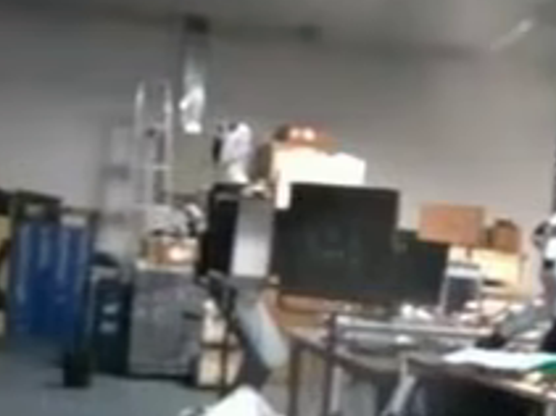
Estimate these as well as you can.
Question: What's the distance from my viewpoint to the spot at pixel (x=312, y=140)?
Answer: 7.20 m.

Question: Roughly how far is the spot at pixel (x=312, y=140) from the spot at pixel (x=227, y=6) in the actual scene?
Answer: 1.20 m.

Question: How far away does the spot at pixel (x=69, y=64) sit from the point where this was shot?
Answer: 7.36 m.

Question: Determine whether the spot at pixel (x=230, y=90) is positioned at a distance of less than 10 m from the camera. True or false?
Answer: True.

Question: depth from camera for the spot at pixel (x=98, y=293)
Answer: 6.52 m.

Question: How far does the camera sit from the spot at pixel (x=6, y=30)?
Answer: 7.33 m.

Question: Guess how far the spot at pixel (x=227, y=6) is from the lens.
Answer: 7.06 m.

